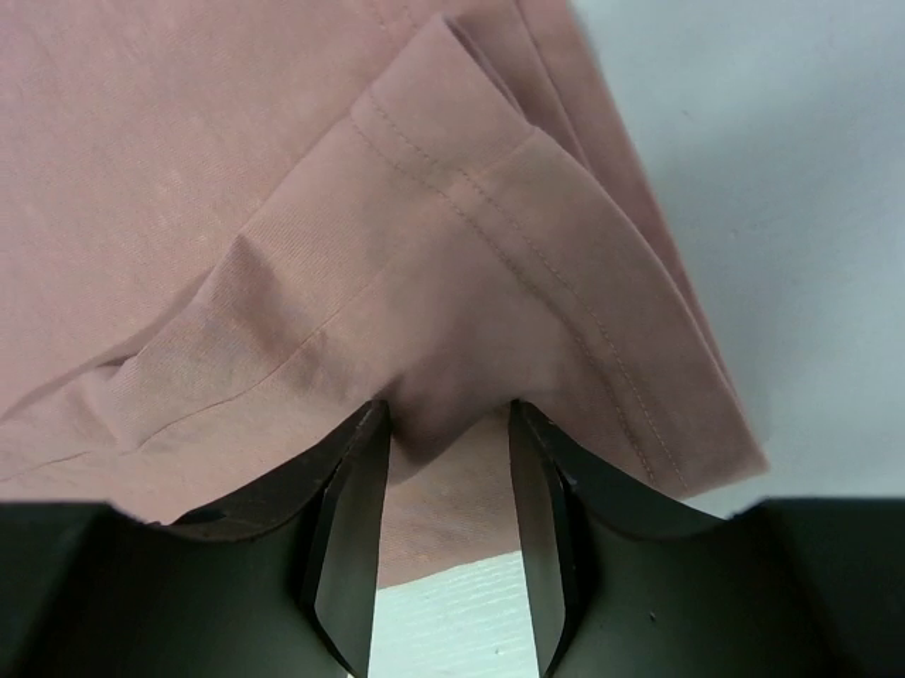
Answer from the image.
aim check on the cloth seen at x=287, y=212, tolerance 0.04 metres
no
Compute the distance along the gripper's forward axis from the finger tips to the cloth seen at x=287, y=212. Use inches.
1.0 inches
